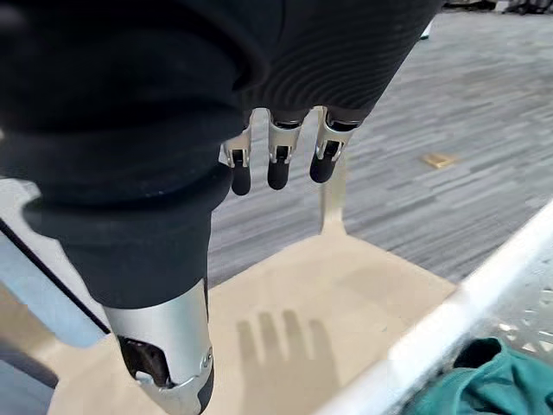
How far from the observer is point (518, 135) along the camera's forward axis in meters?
1.251

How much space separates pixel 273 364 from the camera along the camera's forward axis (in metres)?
0.231

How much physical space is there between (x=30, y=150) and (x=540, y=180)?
142.2 cm

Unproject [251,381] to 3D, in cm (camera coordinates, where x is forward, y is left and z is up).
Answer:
(22.3, 1.5, -14.0)

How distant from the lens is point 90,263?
0.181 ft

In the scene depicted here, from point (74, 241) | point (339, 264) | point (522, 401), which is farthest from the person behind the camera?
point (339, 264)

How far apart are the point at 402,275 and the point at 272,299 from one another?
142 millimetres

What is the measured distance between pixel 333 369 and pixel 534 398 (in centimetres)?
13.6

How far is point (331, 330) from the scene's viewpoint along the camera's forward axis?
24.6 cm

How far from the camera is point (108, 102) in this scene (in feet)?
0.135

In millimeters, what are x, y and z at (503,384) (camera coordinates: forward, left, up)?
(178, -163, -117)

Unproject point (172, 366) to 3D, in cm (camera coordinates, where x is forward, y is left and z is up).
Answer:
(7.3, 2.7, -4.2)

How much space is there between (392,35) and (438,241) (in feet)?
3.008

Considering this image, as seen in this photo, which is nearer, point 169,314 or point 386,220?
point 169,314

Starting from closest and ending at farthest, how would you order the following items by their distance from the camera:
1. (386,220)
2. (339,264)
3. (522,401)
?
(522,401) → (339,264) → (386,220)

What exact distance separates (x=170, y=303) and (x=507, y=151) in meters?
1.569

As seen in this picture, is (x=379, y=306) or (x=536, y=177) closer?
(x=379, y=306)

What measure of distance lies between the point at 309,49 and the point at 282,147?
0.083 metres

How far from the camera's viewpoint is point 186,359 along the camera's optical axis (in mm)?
75

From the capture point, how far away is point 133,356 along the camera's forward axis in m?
0.070

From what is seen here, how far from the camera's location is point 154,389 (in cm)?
7.5

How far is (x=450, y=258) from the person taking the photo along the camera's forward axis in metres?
0.769

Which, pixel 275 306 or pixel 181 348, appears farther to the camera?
pixel 275 306
